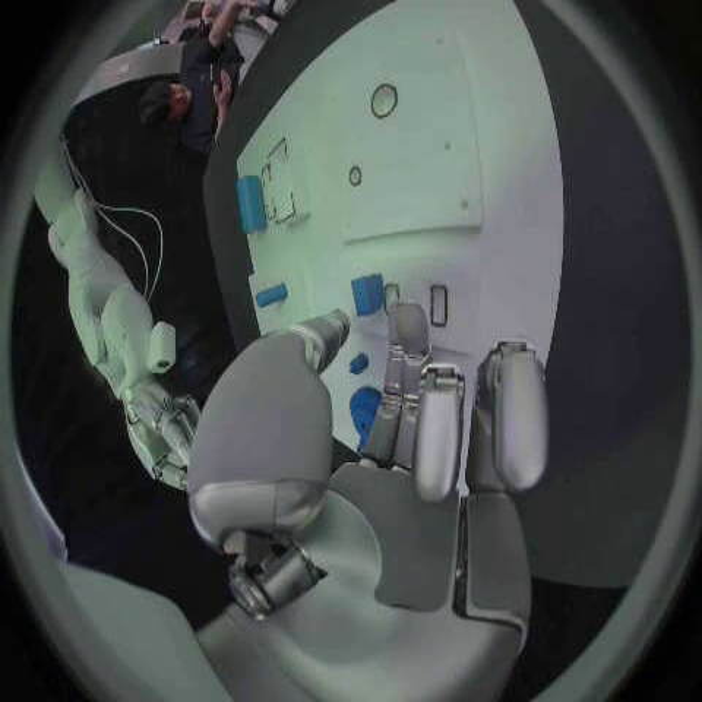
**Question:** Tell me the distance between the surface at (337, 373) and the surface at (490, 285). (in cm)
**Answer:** Around 18.0 centimetres.

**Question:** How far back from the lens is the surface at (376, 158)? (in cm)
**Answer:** Around 11.5 centimetres.

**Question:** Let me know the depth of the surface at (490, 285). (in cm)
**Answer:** Around 10.4 centimetres.

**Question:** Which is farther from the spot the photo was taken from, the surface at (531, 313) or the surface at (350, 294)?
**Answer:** The surface at (350, 294).

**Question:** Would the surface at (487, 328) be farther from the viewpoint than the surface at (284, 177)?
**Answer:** No.

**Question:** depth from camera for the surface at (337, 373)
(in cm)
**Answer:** Around 23.9 centimetres.

